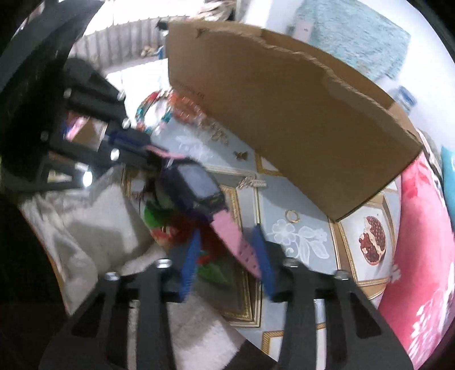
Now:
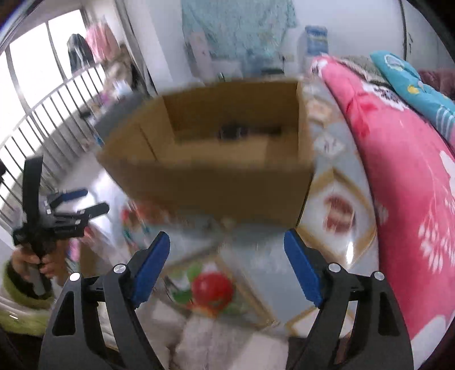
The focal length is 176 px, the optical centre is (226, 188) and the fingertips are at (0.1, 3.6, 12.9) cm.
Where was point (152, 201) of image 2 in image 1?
[194, 99]
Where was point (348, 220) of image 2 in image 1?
[378, 254]
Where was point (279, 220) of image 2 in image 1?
[323, 202]
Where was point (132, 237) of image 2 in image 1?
[144, 117]
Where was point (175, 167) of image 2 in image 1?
[268, 49]
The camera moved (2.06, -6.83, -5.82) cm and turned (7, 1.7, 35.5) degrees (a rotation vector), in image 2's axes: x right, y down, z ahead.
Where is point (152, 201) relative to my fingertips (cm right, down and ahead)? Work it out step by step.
Same point in image 1: (194, 99)
Lens distortion: too large to triangulate
Depth ≈ 26.9 cm
Right of the camera ≈ -12.1 cm
Down from the camera ≈ 2.2 cm
From the fingertips = (right, down, depth) - fingertips = (-12.1, 2.2, 26.9) - (0.1, 3.6, 12.9) = (-12.2, -1.4, 14.0) cm
Between the fingers? no
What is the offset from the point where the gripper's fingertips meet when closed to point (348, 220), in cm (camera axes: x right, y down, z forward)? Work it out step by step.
Same point in image 1: (378, 254)
Lens distortion: too large to triangulate
Depth ≈ 19.5 cm
Right of the camera ≈ 16.7 cm
Down from the camera ≈ 4.4 cm
From the fingertips = (right, down, depth) - fingertips = (16.7, 4.4, 19.5) - (0.1, 3.6, 12.9) = (16.6, 0.8, 6.6) cm
Between the fingers? no
